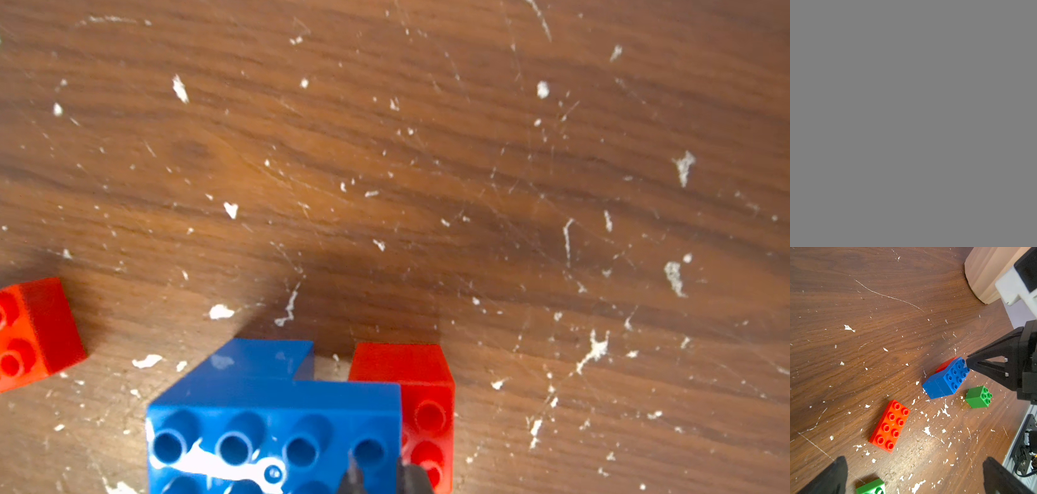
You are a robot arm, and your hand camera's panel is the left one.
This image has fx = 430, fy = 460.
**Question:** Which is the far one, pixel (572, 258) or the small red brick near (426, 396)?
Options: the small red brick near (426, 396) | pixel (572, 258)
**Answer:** pixel (572, 258)

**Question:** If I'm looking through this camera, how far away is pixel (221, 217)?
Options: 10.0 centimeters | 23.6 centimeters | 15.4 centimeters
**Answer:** 15.4 centimeters

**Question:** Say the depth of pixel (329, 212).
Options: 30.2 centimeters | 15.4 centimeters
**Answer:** 15.4 centimeters

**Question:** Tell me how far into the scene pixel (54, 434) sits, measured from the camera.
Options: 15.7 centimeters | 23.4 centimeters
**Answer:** 15.7 centimeters

